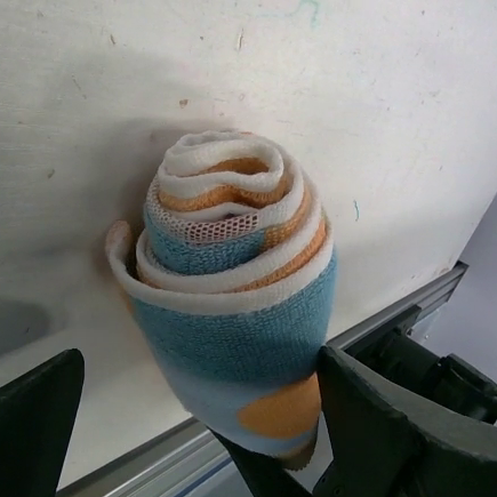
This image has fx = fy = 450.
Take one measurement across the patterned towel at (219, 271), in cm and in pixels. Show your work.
Physical span ≈ 9.6 cm
Opposite edges: (201, 420), (236, 133)
Apparent span = √((236 − 201)² + (420 − 133)²) = 289 px
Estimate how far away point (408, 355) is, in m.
0.495
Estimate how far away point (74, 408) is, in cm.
13.8
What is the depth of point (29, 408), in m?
0.105
